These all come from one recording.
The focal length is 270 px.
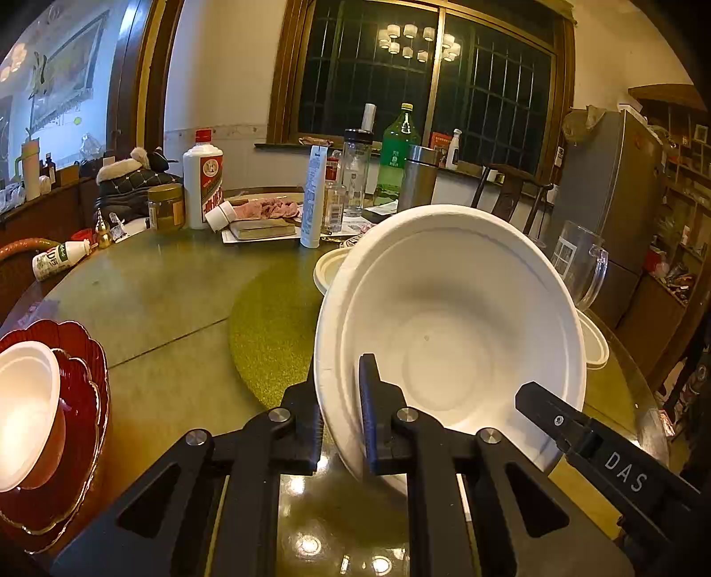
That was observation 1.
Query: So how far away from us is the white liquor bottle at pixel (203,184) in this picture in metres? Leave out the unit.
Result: 0.407
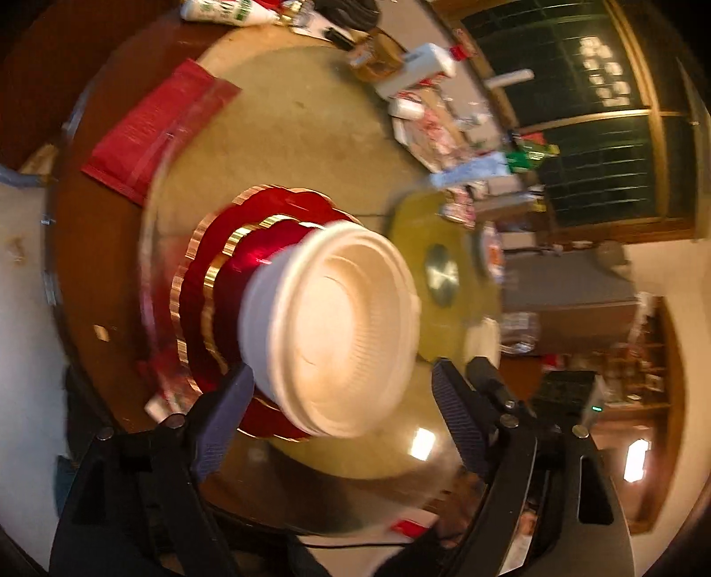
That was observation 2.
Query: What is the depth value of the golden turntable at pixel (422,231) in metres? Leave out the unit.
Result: 0.466
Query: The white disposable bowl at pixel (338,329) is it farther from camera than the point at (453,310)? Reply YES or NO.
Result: NO
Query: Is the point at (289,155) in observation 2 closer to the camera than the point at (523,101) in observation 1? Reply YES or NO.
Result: YES
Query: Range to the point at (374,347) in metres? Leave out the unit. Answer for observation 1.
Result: 0.137
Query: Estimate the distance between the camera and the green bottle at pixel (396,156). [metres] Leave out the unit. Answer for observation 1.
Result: 0.641
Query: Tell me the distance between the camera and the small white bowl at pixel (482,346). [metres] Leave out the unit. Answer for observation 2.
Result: 0.616
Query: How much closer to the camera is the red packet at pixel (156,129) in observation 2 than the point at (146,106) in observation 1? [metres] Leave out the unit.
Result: 0.859
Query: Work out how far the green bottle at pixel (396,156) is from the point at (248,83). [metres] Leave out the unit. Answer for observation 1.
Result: 1.316
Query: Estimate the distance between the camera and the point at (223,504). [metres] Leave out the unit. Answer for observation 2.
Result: 0.202
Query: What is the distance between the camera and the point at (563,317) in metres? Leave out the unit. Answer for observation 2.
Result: 1.334
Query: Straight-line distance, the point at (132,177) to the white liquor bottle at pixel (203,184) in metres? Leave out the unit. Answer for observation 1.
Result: 0.272
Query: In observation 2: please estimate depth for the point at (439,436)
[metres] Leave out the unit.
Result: 0.528
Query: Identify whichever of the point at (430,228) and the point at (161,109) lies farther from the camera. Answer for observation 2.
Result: point at (430,228)
